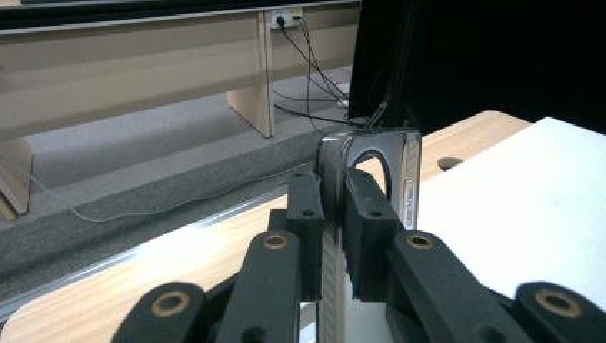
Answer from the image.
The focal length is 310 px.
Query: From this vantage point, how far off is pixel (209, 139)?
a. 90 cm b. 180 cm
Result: b
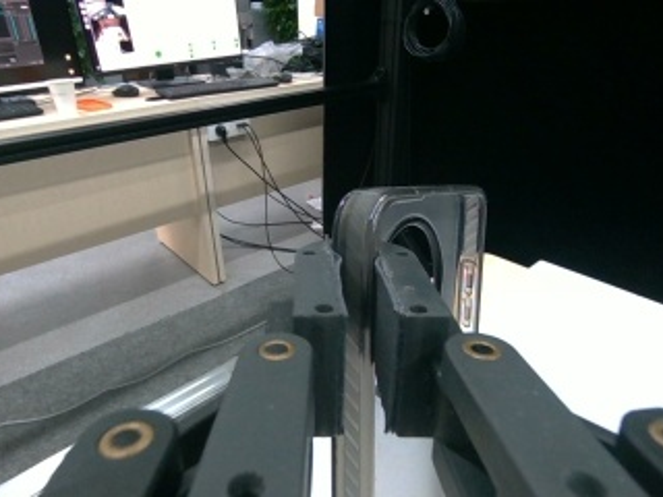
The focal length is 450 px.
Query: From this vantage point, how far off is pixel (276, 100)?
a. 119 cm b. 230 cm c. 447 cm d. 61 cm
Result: a
